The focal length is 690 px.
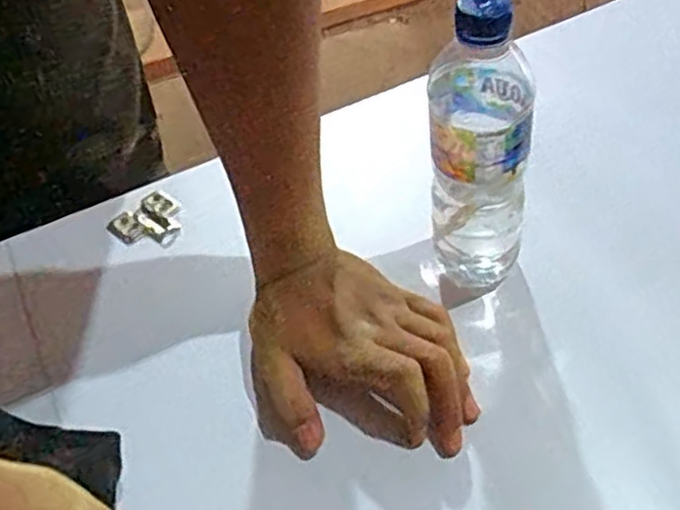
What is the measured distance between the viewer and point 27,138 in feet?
2.008

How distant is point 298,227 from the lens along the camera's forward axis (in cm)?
43.6

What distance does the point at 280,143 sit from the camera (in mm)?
405

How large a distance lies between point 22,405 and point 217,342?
0.124m

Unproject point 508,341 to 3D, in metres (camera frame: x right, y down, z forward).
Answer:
(0.120, 0.061, 0.485)

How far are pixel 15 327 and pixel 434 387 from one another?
12.32 inches

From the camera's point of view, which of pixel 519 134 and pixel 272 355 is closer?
pixel 519 134

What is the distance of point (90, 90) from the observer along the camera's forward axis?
61.9 centimetres

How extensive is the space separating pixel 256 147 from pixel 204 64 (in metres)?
0.056

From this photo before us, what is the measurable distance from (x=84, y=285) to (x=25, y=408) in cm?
10.3

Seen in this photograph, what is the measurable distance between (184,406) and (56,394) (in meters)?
0.085

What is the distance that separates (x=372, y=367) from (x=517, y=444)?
104 millimetres

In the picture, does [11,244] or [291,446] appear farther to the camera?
[11,244]

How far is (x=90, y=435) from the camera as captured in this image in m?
0.469

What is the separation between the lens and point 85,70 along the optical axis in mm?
610

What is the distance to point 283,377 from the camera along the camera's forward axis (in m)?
0.456

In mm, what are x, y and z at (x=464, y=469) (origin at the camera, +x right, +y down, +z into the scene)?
(78, 130, 433)

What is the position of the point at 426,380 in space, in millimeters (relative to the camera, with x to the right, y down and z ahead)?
(55, 76, 434)

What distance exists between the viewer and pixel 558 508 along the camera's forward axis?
412 millimetres

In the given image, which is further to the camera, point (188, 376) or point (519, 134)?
point (188, 376)

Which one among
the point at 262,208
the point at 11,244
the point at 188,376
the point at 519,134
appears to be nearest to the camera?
the point at 519,134

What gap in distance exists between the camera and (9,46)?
57.7cm

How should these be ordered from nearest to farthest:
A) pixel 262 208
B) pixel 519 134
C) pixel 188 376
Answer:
pixel 519 134
pixel 262 208
pixel 188 376
